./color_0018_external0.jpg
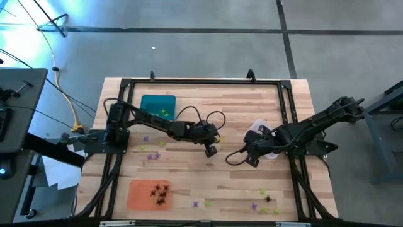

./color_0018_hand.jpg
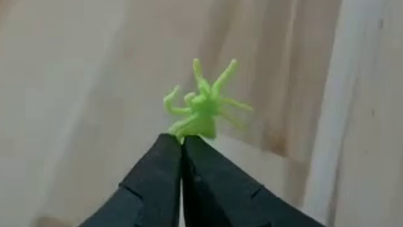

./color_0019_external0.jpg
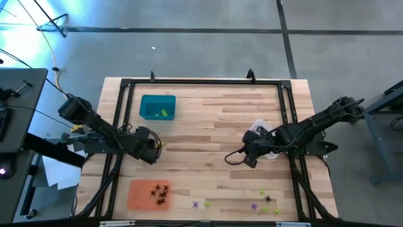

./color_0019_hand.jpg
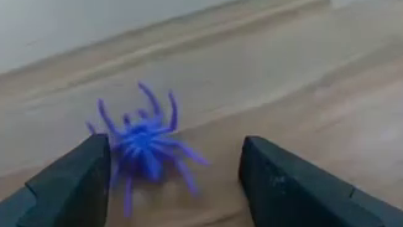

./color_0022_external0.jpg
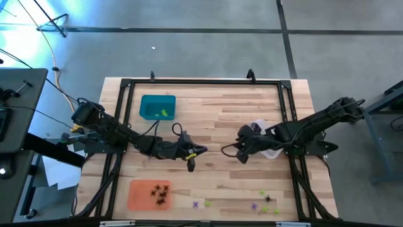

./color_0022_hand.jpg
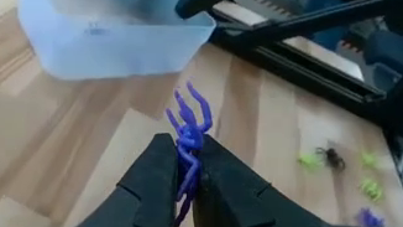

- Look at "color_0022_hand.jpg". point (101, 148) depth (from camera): 32.5 cm
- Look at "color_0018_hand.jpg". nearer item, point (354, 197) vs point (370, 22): Point (354, 197)
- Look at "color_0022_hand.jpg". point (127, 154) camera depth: 33.2 cm
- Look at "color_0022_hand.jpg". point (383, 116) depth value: 57.4 cm
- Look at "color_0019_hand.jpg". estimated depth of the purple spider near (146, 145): 11.3 cm
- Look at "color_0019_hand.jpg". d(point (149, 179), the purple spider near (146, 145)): 0.9 cm
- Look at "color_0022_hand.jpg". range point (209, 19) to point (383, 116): 29.0 cm
